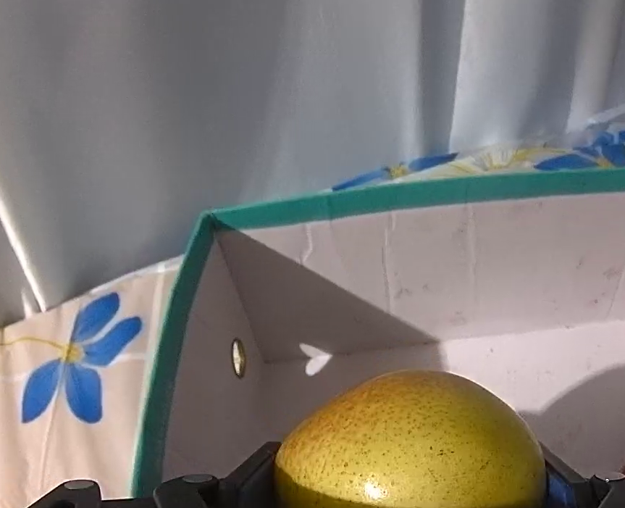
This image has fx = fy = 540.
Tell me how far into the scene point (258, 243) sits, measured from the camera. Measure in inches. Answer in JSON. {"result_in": 9.6}
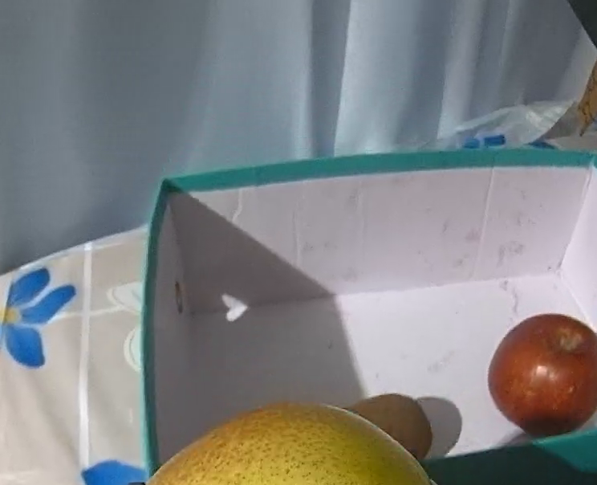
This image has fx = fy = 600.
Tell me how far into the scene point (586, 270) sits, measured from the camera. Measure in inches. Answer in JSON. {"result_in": 15.4}
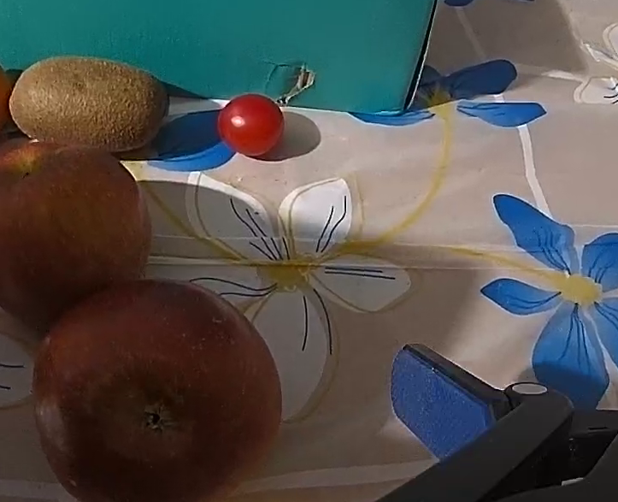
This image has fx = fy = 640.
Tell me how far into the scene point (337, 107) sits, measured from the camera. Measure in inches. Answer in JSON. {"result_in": 11.3}
